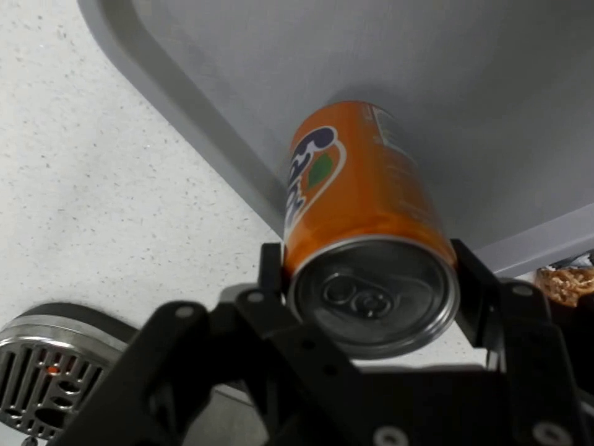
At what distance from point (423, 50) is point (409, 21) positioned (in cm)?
1.6

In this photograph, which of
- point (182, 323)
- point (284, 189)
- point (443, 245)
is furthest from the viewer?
point (284, 189)

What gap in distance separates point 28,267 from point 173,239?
131 mm

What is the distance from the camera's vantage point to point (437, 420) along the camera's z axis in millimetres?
82

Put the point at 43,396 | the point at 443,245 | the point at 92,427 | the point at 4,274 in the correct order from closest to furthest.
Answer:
the point at 92,427 → the point at 443,245 → the point at 4,274 → the point at 43,396

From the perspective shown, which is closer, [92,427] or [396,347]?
[92,427]

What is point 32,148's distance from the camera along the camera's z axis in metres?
0.281

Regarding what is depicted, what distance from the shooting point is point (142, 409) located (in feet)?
0.271

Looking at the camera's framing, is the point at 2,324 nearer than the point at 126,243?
No

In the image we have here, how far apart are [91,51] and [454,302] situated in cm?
22.0

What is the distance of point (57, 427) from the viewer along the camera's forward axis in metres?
0.433

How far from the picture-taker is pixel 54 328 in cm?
34.9

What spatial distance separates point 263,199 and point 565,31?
174 millimetres

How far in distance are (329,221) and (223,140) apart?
5.13 inches

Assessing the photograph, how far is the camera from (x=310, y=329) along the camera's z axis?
99 millimetres

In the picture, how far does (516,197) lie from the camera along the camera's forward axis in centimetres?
27.9

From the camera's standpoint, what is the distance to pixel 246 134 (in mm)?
263

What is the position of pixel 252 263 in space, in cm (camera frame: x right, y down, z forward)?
(-3.3, 3.0, 33.4)

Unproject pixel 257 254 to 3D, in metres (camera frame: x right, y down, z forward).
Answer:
(-0.029, 0.023, 0.327)

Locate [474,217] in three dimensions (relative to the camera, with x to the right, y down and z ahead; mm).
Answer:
(112, -3, 291)

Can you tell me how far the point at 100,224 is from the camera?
0.318 m

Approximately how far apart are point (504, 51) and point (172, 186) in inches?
8.07

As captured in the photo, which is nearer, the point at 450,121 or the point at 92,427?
the point at 92,427
